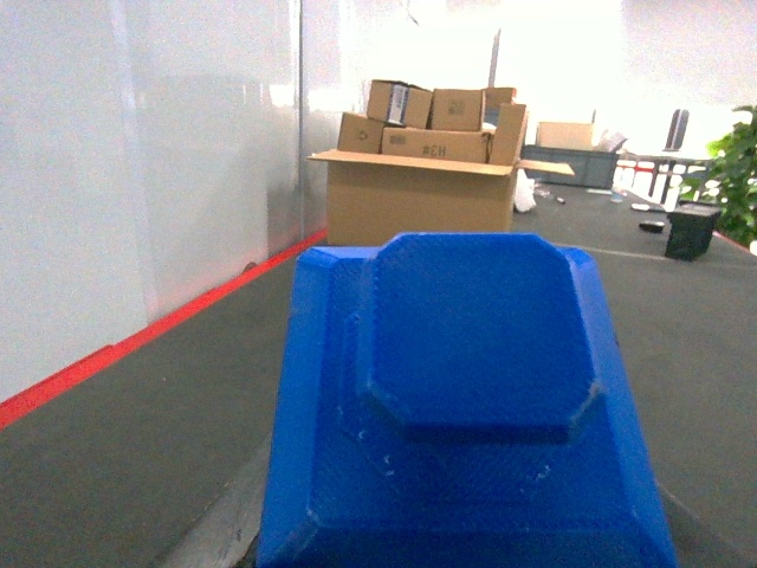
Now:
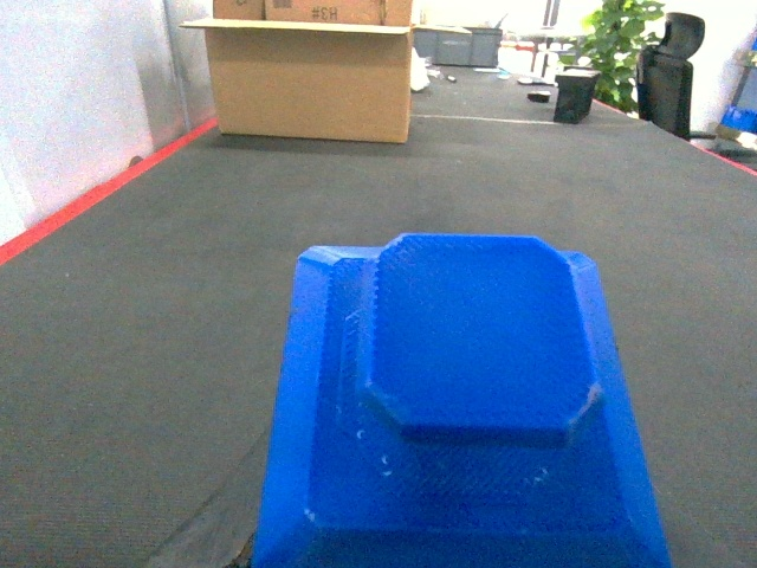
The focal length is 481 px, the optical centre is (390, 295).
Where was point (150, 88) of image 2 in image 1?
[275, 205]
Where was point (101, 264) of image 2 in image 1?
[194, 370]
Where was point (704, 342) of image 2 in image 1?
out of view
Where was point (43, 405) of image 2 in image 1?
[105, 515]
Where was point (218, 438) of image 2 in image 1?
out of view
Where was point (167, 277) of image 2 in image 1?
[245, 392]
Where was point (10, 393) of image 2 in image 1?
[83, 496]
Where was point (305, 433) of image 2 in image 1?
moved
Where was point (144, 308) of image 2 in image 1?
[217, 423]
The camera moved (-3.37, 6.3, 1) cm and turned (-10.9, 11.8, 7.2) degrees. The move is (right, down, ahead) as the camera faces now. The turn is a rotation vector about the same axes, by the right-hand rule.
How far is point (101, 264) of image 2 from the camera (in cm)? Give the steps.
In image 1: (194, 370)
Lens distortion: small
With the camera's turn undone = (194, 370) rotated by (10.9, -11.8, -7.2) degrees = (78, 314)
Disparity in y = 314 − 264 = 50 px
Pixels from centre = 314 − 295 = 19 px
Depth = (focal length × move down − pixels from centre × move ahead) ÷ disparity = (481 × 6.3 − 19 × 1) ÷ 50 = (3030.3 − 19) ÷ 50 = 3011.3 ÷ 50 = 60.2 cm
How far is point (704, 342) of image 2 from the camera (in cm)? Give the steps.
In image 1: out of view, so can't triangulate
Depth ≈ 49.2 cm
